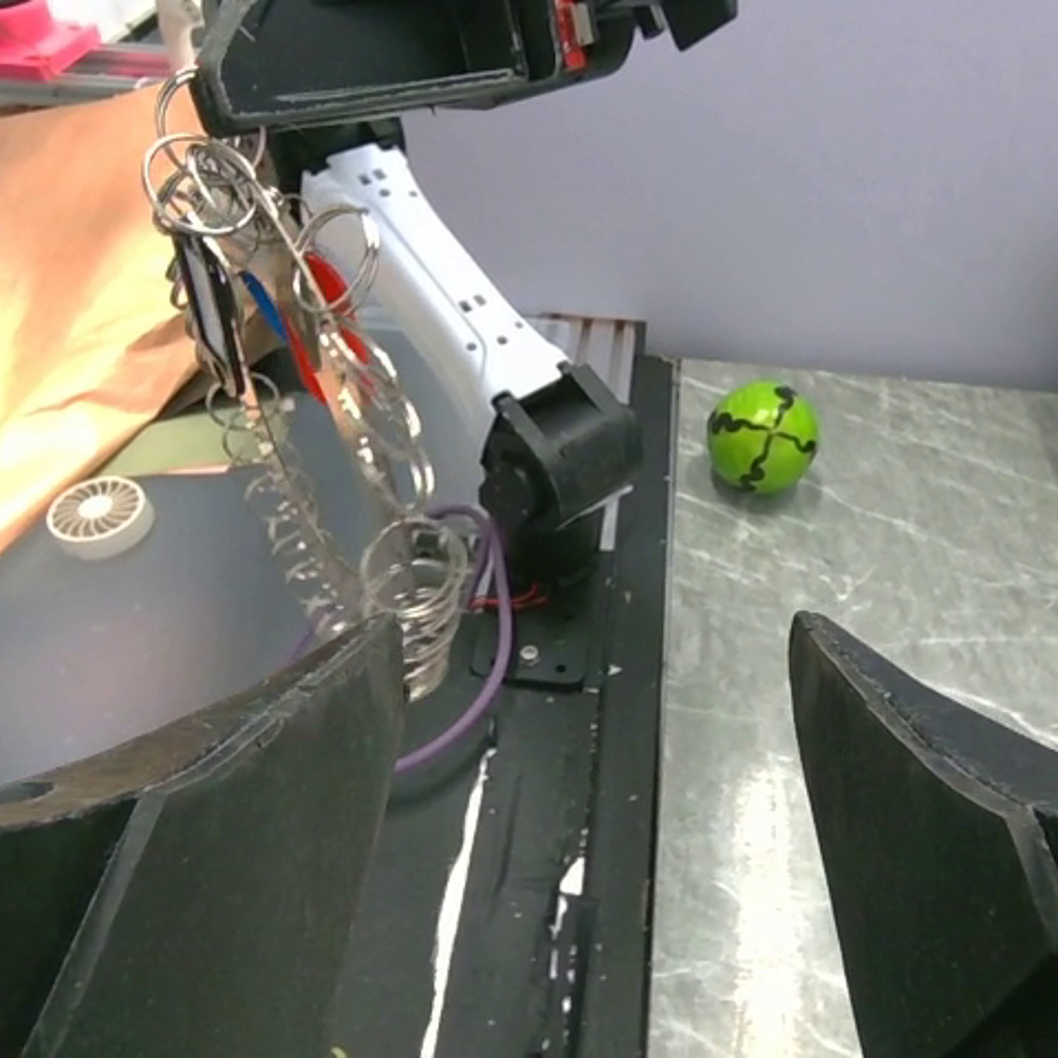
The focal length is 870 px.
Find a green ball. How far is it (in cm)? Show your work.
Pixel: (761, 433)
Opposite edges: (763, 380), (763, 497)
Size in pixels = 497 − 380 = 117 px
True size ≈ 8.4 cm
Depth = focal length × true size ÷ size in pixels = 870 × 8.4 ÷ 117 = 62.5 cm
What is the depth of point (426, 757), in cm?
48.1
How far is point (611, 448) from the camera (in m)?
0.49
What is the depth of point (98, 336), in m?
0.66
